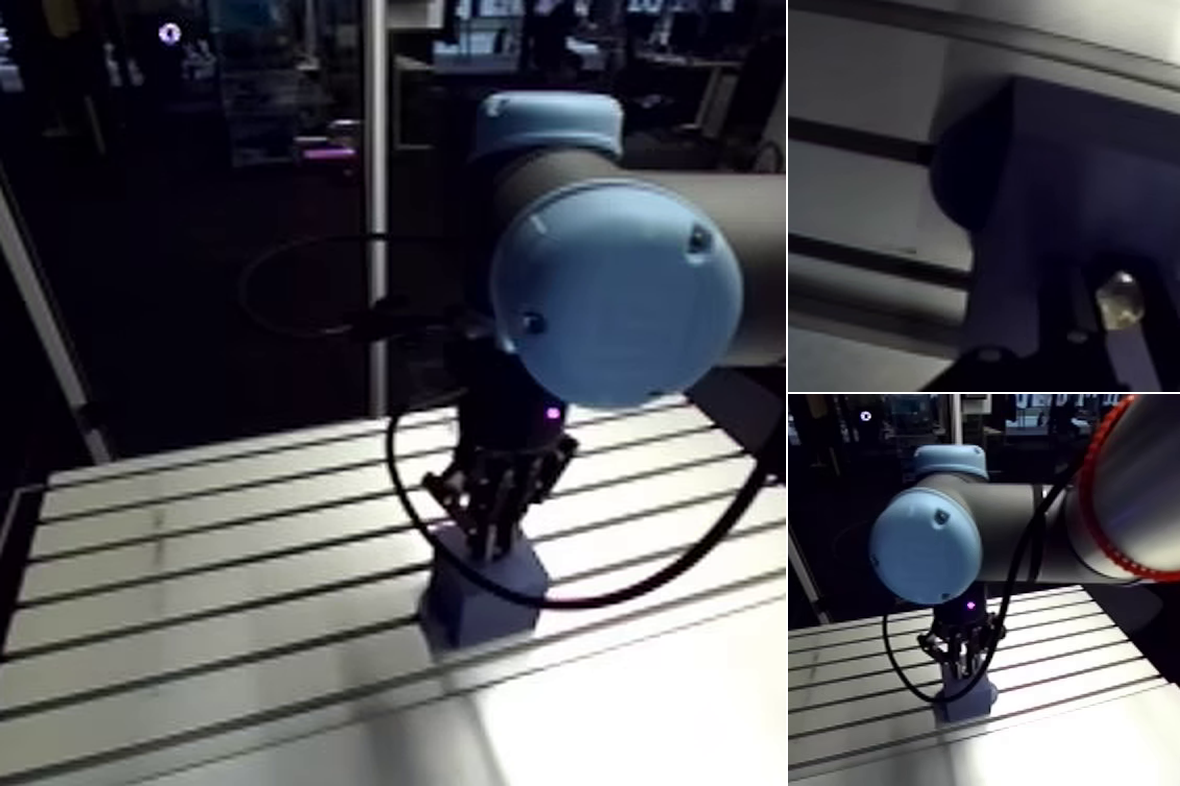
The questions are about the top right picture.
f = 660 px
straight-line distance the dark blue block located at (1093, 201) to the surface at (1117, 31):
8.0 cm
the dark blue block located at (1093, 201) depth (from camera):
17.0 cm
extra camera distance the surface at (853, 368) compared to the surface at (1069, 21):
5.1 cm
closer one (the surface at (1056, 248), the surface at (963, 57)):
the surface at (1056, 248)
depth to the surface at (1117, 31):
22.2 cm
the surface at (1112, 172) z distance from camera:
16.8 cm
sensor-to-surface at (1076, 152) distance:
16.7 cm
